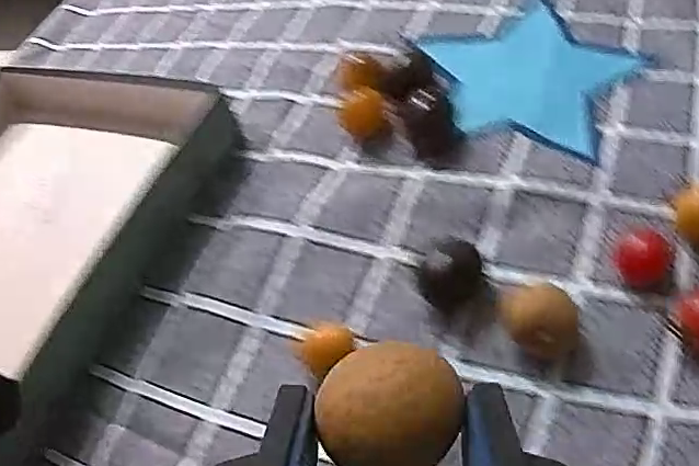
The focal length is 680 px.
Prompt: In image coordinates where x increases rightward, what sign, positive or negative, does the horizontal displacement from the tan round fruit at column 392, row 401 to the blue star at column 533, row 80 have?
Response: positive

Prompt: If the rule is 'grab the blue star unless it is closer to the camera than the tan round fruit at column 392, row 401', should the blue star be grabbed?
Response: yes

Prompt: In the camera's image, would moving the blue star straight to the right head it toward the tan round fruit at column 392, row 401?
Response: no

Prompt: If a sonar at the camera pinged, whose echo would come back last, the blue star or the tan round fruit at column 392, row 401?
Response: the blue star

